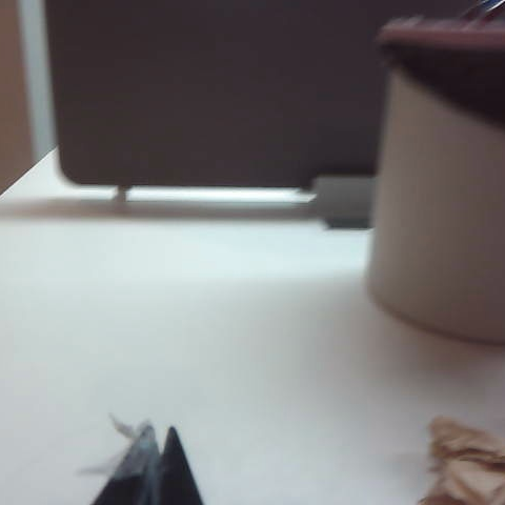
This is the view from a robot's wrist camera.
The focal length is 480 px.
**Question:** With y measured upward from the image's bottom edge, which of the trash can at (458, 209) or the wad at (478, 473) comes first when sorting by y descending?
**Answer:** The trash can

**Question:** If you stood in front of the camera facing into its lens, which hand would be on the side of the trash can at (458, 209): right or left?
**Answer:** Left

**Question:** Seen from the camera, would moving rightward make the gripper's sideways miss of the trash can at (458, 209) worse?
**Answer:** No

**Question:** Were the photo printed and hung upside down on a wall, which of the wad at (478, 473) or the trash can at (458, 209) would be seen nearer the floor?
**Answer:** The trash can

